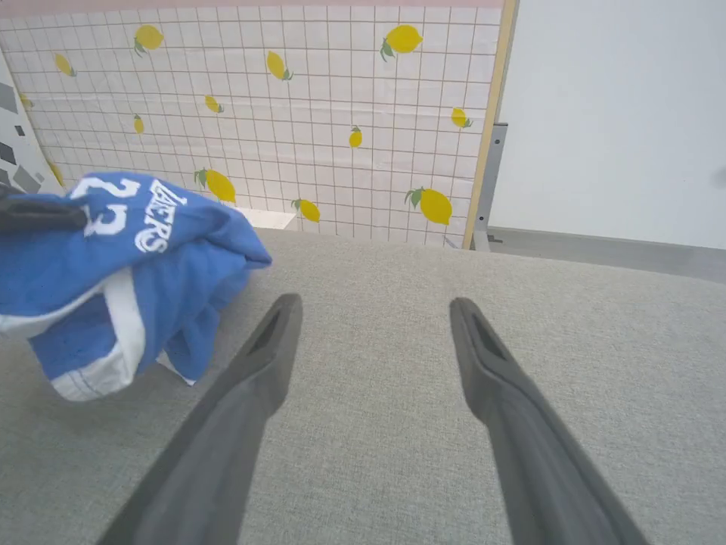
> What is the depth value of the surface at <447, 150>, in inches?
33.5 in, roughly.
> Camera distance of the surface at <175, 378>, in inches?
10.8 in or so.
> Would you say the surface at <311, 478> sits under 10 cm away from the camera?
no
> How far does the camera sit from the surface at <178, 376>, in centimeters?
About 27.7 cm.
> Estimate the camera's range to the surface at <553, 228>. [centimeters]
Depth: 108.4 cm.
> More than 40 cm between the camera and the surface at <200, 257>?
no
